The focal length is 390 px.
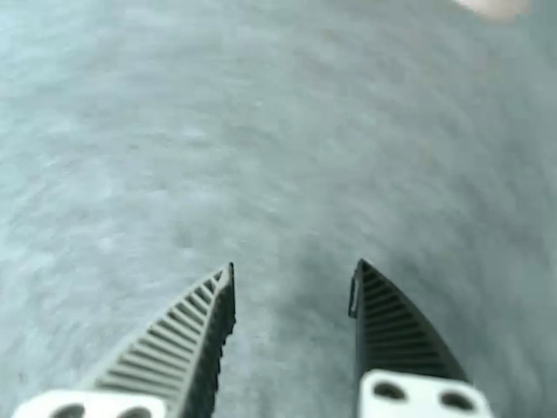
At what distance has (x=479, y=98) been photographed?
0.620 feet

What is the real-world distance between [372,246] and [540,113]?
102 mm

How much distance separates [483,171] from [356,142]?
5.9 centimetres

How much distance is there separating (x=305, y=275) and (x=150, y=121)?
11.0 cm

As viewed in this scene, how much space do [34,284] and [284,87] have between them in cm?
15.2

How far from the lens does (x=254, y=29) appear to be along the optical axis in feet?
0.684

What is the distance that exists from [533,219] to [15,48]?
28.0 cm

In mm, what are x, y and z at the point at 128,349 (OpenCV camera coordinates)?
(-33, 31, 88)

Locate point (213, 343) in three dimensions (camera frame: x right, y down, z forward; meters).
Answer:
(-0.016, 0.034, 0.099)

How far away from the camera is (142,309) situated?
178 millimetres

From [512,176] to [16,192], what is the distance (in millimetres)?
237

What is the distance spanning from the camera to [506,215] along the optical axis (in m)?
0.175

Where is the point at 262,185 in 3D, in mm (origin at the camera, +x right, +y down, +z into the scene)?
(-7, -11, 188)

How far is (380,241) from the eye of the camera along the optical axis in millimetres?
177

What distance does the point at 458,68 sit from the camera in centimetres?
19.3

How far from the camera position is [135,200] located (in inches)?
7.53

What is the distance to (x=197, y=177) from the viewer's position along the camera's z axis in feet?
0.629

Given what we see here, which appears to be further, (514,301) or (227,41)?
(227,41)

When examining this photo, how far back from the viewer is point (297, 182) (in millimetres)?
187
